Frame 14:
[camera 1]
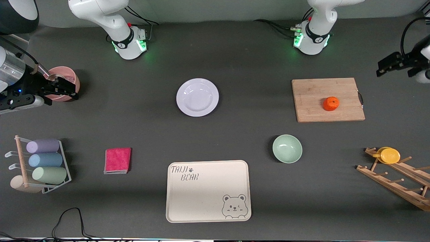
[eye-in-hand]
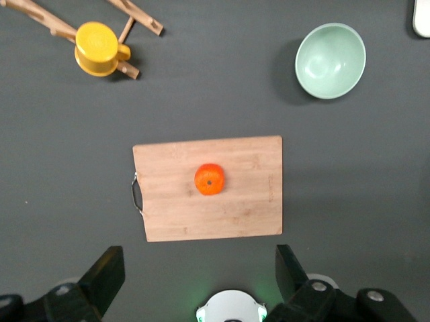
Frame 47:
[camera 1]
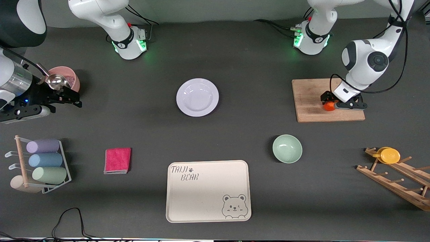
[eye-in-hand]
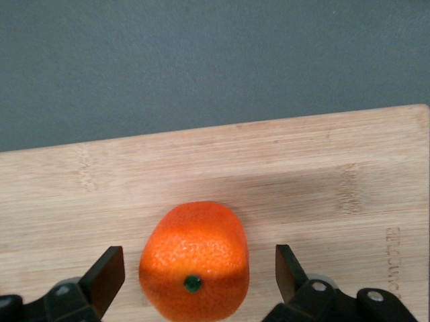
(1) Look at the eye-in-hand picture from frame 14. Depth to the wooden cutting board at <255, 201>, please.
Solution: roughly 609 millimeters
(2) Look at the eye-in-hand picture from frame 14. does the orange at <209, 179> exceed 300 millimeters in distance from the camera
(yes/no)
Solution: yes
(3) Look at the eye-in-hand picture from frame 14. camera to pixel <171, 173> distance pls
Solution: roughly 591 millimeters
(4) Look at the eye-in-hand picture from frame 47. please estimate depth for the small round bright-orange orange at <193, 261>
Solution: roughly 134 millimeters
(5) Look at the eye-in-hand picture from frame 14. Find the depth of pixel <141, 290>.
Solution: roughly 684 millimeters
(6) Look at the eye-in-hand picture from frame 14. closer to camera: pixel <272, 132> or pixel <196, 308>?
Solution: pixel <272, 132>
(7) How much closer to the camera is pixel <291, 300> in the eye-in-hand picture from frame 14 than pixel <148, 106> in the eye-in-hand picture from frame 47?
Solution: 97 millimeters
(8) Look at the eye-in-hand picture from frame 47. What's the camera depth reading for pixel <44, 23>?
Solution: roughly 182 millimeters
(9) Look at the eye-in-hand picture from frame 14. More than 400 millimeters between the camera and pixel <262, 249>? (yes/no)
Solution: yes
